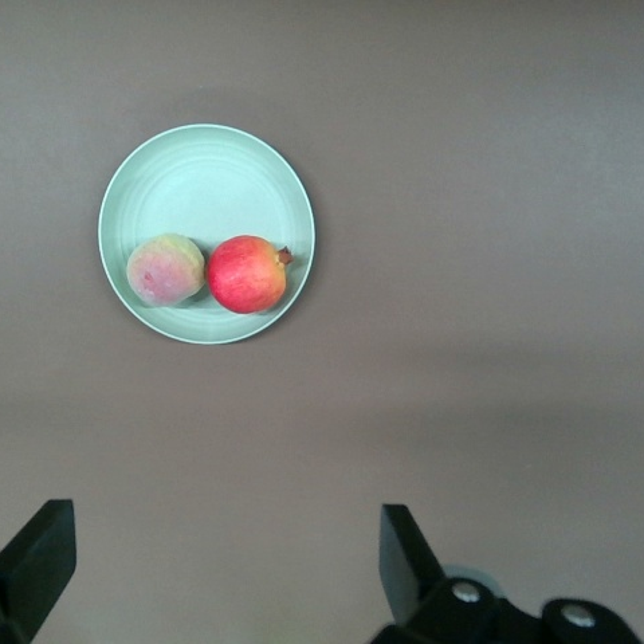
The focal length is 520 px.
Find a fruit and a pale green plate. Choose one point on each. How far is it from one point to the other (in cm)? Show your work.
Fruit: at (246, 271), depth ≈ 49.1 cm
Pale green plate: at (211, 184), depth ≈ 55.0 cm
Offset in the image plane ≈ 10.6 cm
Depth offset = 55.0 − 49.1 = 5.9 cm
Straight-line distance = √(offset in the image plane² + depth offset²) = √(10.6² + 5.9²) = 12.1 cm
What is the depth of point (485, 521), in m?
0.609
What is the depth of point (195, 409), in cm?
60.2
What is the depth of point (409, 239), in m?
0.553
